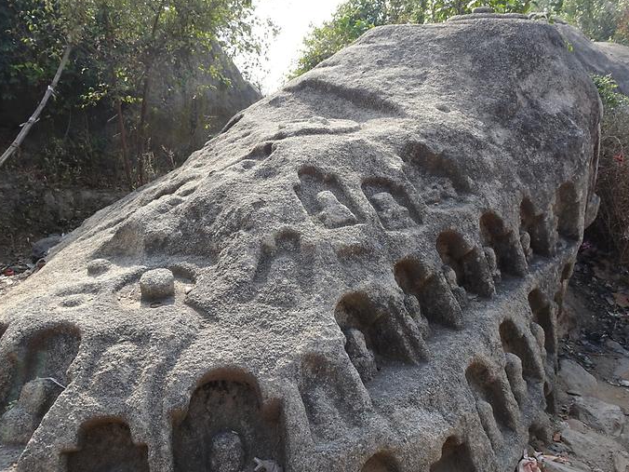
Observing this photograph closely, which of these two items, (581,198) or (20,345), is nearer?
(20,345)

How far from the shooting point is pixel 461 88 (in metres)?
4.39

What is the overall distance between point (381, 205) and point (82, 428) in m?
1.85

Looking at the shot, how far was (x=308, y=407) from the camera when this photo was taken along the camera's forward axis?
241 centimetres

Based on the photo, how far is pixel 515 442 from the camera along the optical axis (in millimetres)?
3134

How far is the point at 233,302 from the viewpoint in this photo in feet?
8.67

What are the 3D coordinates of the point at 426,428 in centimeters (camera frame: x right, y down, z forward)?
(46, 79, 255)

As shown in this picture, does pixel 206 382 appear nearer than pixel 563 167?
Yes

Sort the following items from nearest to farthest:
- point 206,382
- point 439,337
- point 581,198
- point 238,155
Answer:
point 206,382, point 439,337, point 238,155, point 581,198

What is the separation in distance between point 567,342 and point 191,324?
12.2 feet

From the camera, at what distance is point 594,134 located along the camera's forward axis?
191 inches

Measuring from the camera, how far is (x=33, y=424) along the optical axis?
2479mm

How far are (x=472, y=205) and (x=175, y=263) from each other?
70.1 inches

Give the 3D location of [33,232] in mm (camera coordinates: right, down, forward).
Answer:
(-3682, -48, 7868)

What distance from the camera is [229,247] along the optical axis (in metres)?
2.90

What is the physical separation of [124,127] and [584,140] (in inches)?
244

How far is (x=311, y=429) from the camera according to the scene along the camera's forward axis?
235cm

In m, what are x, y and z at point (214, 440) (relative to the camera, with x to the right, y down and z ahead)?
(-0.39, 0.80, 2.38)

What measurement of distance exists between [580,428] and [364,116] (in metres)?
2.39

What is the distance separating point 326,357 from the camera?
98.2 inches

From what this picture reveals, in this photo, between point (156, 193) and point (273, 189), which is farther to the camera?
point (156, 193)

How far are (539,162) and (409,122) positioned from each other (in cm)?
99

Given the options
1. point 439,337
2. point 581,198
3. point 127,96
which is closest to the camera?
point 439,337
